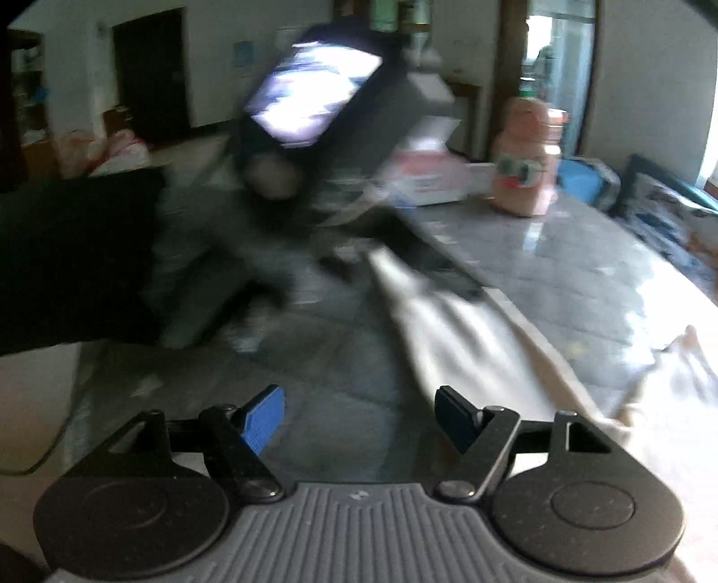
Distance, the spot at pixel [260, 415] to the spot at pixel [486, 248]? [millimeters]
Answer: The distance is about 288 mm.
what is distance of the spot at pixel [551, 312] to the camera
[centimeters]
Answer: Estimated at 25.0 cm.
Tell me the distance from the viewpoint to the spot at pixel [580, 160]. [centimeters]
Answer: That's 121.8 cm.
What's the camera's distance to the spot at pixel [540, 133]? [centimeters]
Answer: Roughly 31.1 cm.
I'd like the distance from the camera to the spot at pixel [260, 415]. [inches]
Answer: The spot at pixel [260, 415] sits about 4.1 in away.
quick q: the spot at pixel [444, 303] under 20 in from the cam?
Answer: yep
